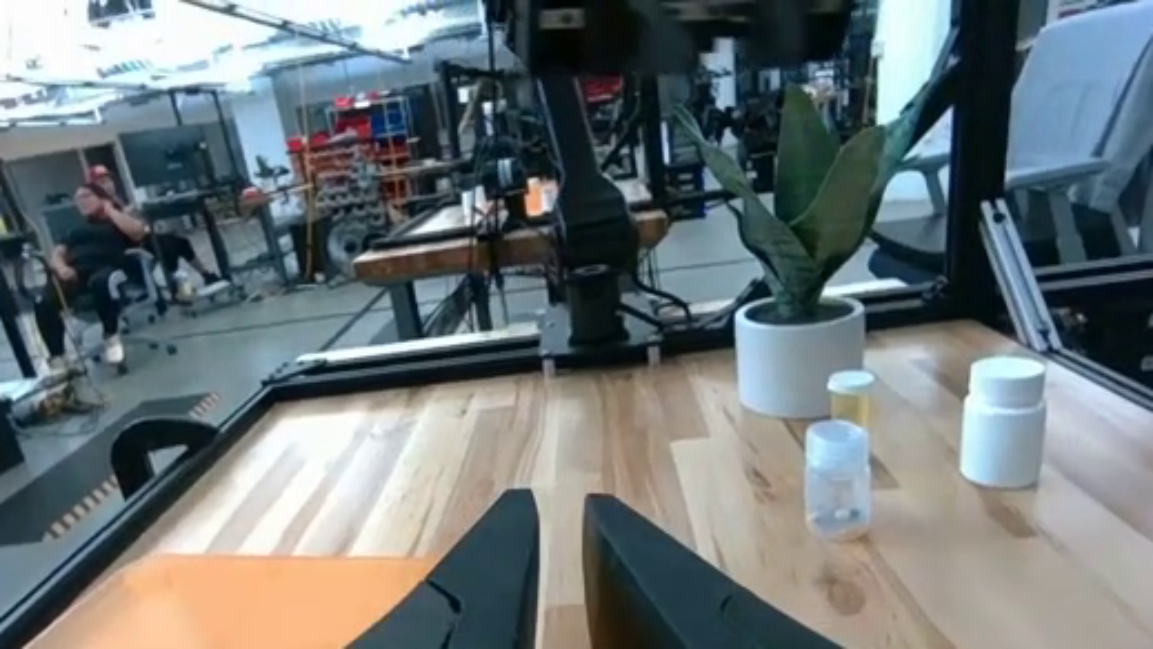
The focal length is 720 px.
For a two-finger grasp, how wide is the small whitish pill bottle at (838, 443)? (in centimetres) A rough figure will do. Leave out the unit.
3

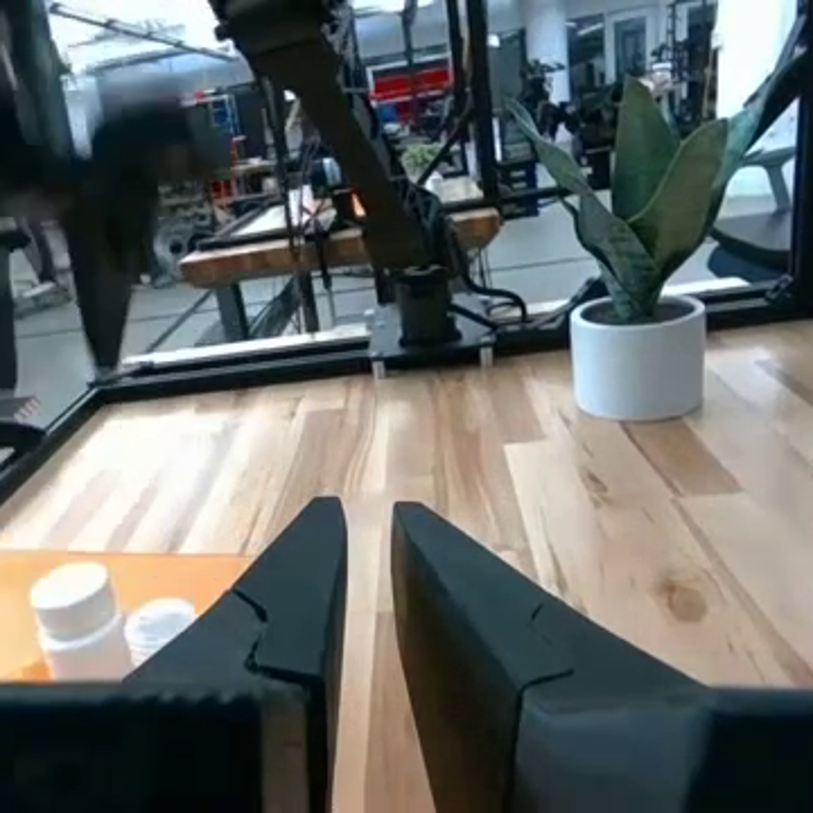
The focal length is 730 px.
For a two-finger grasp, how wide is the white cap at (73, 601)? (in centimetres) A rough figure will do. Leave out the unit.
3

